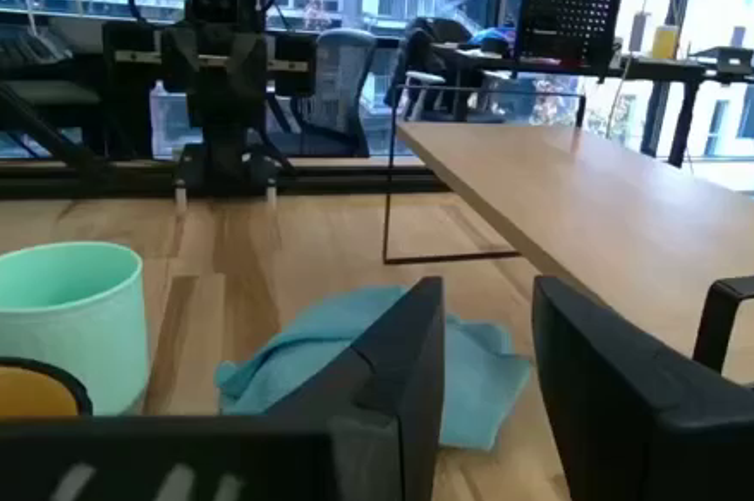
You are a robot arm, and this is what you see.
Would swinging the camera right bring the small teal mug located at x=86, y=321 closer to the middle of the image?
No.
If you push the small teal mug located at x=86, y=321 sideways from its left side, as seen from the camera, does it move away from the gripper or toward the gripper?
Toward the gripper.
